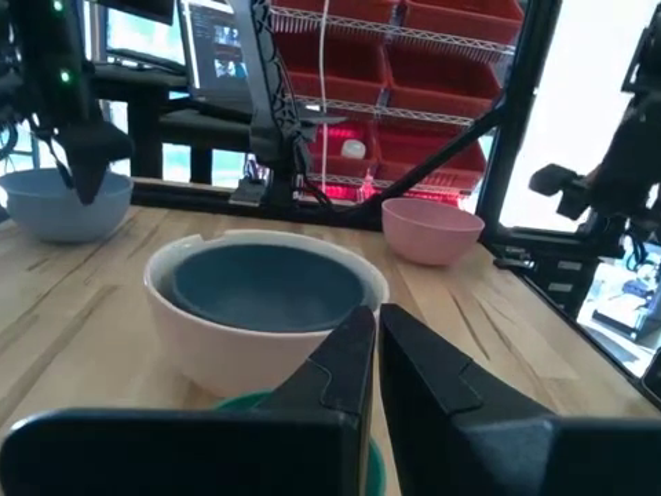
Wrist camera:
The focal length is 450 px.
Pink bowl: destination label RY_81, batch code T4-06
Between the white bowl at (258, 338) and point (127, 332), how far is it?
195 millimetres.
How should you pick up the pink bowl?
Grip its rim gently
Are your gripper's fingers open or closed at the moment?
Closed, or nearly so
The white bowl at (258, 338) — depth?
260 millimetres.
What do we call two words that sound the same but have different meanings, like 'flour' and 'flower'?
Words that sound the same but have different meanings are called homophones.
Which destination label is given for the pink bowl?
The destination label for the pink bowl is RY_81.
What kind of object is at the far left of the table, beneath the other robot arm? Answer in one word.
Bowl
